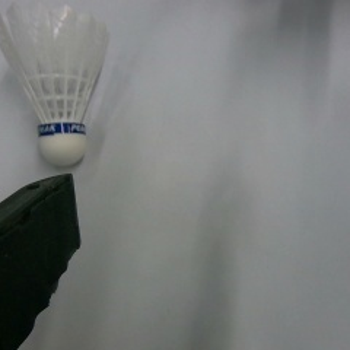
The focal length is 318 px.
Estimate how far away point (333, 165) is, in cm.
20.7
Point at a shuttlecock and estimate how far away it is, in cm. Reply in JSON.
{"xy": [56, 81], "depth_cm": 16.9}
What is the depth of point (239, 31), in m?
0.233
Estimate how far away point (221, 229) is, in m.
0.190
